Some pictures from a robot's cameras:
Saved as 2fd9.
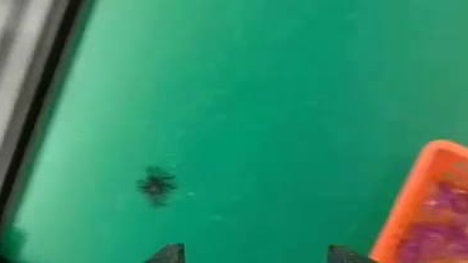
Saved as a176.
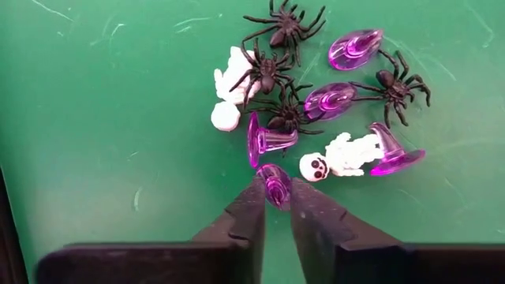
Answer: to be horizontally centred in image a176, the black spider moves left.
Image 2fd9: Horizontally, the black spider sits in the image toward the left.
